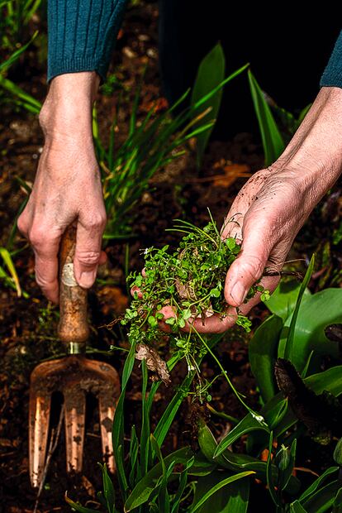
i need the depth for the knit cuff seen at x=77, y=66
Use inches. 38.2in.
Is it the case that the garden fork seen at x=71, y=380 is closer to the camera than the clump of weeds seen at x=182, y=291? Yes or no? No.
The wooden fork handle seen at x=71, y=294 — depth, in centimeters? 99.8cm.
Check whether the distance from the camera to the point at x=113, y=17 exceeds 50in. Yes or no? No.
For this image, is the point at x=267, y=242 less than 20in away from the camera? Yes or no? No.
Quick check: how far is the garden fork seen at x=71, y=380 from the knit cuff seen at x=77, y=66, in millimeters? 309mm.
